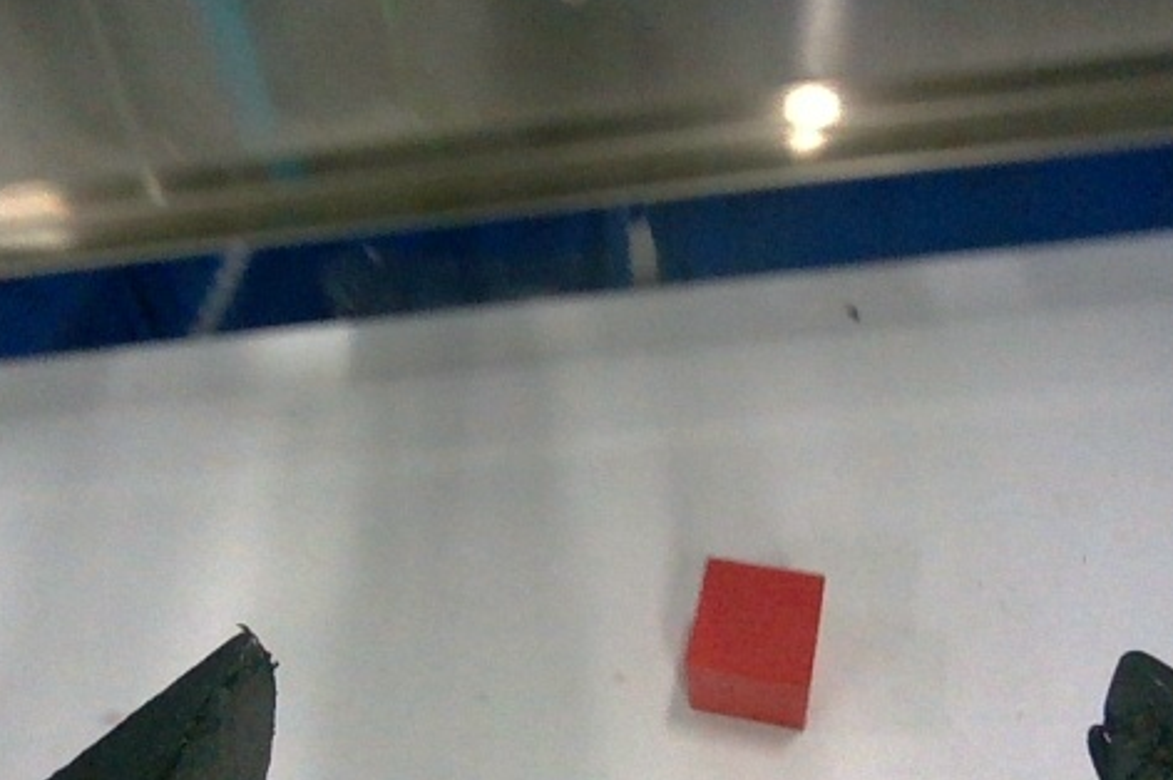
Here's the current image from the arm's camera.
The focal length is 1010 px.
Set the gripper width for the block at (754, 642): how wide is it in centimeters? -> 3.5
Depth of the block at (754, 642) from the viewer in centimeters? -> 28.2
